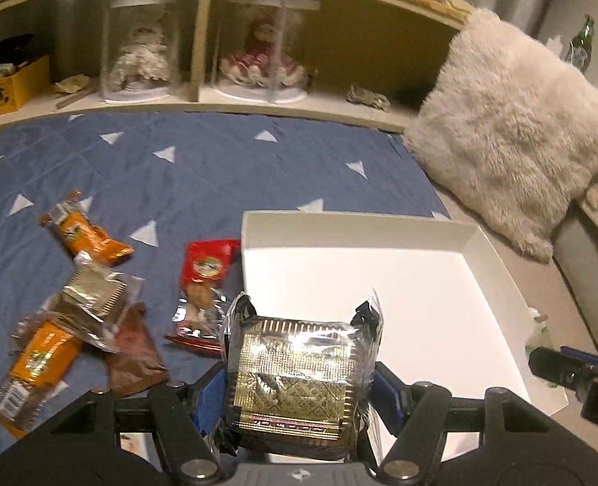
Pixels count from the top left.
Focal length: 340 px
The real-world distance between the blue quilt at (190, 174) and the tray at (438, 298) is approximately 36.6 cm.
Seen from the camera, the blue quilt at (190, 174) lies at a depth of 45.3 cm.
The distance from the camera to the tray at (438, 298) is 39.7 cm.
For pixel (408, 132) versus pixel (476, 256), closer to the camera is pixel (476, 256).
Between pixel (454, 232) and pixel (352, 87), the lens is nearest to pixel (454, 232).
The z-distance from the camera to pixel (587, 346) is 42.6 cm.
